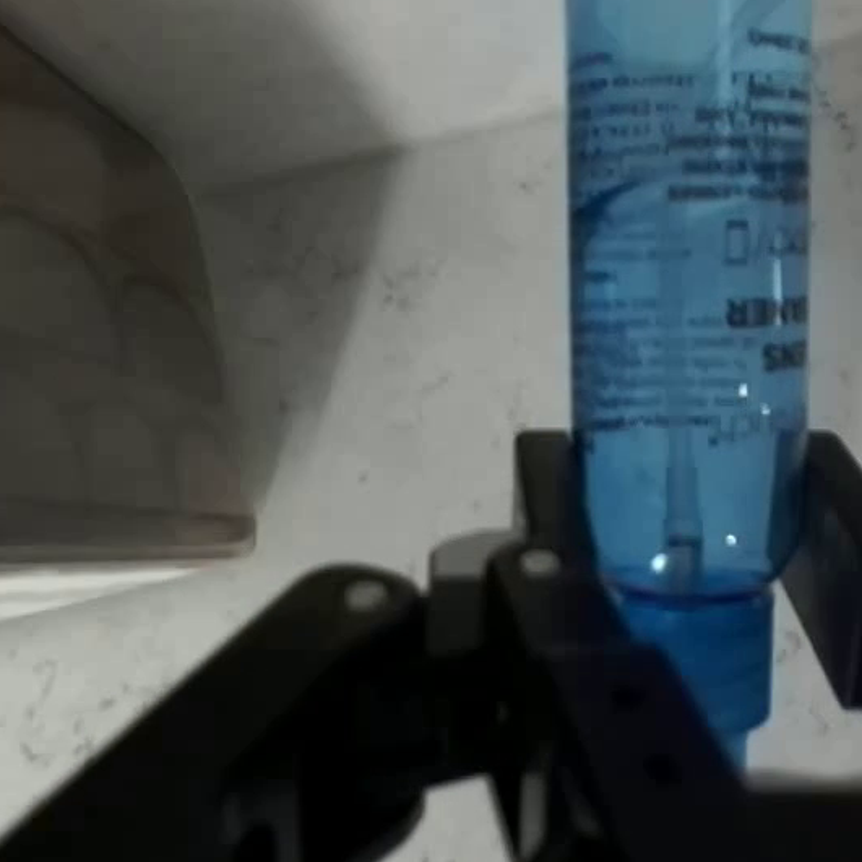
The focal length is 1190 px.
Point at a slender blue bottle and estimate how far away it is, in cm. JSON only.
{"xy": [689, 200], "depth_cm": 14.4}
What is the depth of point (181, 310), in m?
0.21
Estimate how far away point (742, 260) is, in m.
0.14
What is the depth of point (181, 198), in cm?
22.2
